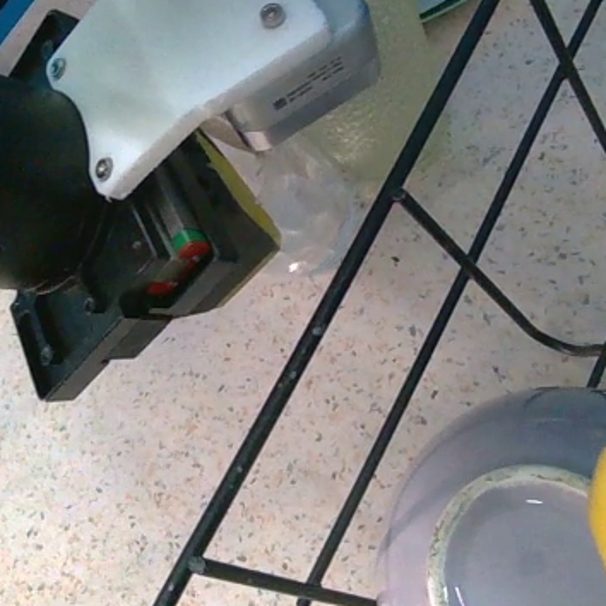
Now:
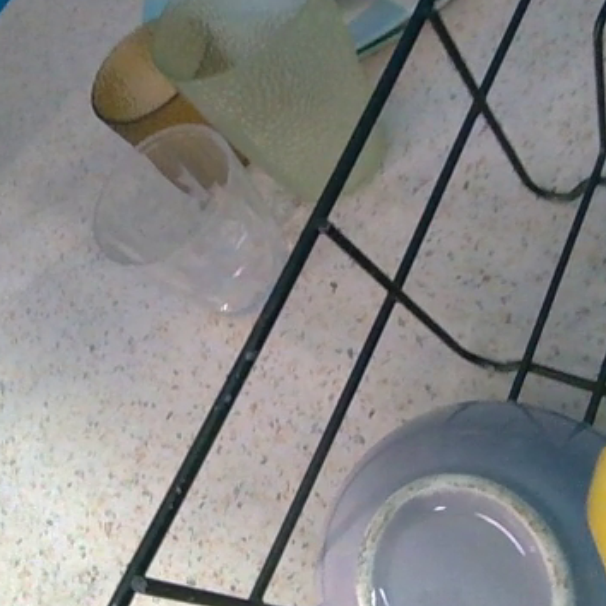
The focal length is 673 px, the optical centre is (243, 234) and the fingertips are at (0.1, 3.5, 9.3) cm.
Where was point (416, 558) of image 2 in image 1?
[496, 553]
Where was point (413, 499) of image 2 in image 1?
[492, 489]
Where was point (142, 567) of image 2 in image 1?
[200, 548]
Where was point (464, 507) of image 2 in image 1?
[551, 501]
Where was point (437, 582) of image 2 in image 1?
[519, 579]
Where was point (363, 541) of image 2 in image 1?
[435, 532]
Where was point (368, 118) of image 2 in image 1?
[449, 78]
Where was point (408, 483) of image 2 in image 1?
[485, 473]
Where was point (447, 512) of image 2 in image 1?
[537, 506]
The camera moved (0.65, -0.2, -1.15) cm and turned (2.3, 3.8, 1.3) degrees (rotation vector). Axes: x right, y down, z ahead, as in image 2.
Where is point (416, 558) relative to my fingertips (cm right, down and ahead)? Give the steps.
Match in image 1: (496, 553)
Lens distortion: small
Corrected for the turn = (496, 553) rotated by (-2.3, -3.8, -1.3) degrees = (458, 574)
Parallax in x = 458 - 416 = 42 px
Pixels from centre = 458 - 243 = 215 px
Depth = (focal length · move right - pixels from centre · move ahead) / parallax = (673 · 0.65 - 215 · (-1.15)) / 42 = (437.45 - (-247.25)) / 42 = 684.7 / 42 = 16.3 cm
Right of the camera = (x - centre x) · depth / focal length = (416 - 243) · 16.3 / 673 = 4.2 cm
Down from the camera = (y - centre y) · depth / focal length = (558 - 234) · 16.3 / 673 = 7.8 cm
From the fingertips = (right, down, depth) - fingertips = (4.2, 7.8, 16.3) - (0.1, 3.5, 9.3) = (4.1, 4.3, 7.0) cm
Between the fingers? no
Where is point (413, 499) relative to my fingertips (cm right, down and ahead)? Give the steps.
Match in image 1: (492, 489)
Lens distortion: small
Corrected for the turn = (492, 489) rotated by (-2.3, -3.8, -1.3) degrees = (452, 509)
Parallax in x = 452 - 413 = 39 px
Pixels from centre = 452 - 243 = 209 px
Depth = (focal length · move right - pixels from centre · move ahead) / parallax = (673 · 0.65 - 209 · (-1.15)) / 39 = (437.45 - (-240.35)) / 39 = 677.8 / 39 = 17.4 cm
Right of the camera = (x - centre x) · depth / focal length = (413 - 243) · 17.4 / 673 = 4.4 cm
Down from the camera = (y - centre y) · depth / focal length = (499 - 234) · 17.4 / 673 = 6.9 cm
From the fingertips = (right, down, depth) - fingertips = (4.4, 6.9, 17.4) - (0.1, 3.5, 9.3) = (4.3, 3.4, 8.1) cm
Between the fingers? no
